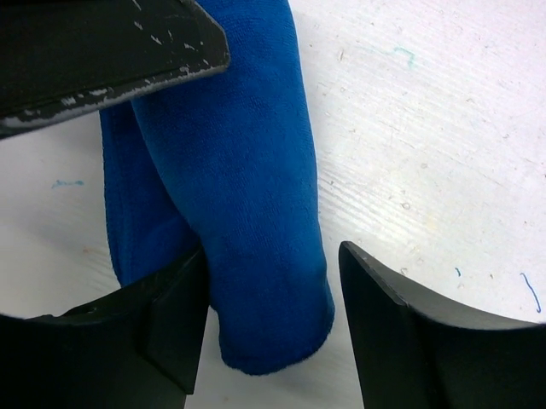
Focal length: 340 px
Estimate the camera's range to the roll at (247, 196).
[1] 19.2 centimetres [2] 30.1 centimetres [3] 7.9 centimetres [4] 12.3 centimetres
[4] 12.3 centimetres
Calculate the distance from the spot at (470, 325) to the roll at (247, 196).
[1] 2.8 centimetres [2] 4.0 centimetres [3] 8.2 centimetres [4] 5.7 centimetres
[3] 8.2 centimetres
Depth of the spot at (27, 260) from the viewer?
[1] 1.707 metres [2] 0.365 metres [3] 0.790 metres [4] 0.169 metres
[4] 0.169 metres
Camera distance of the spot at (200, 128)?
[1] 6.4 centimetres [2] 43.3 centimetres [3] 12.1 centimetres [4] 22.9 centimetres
[3] 12.1 centimetres
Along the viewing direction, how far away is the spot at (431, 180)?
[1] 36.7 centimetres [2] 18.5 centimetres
[2] 18.5 centimetres
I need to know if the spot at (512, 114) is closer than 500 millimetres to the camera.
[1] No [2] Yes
[2] Yes
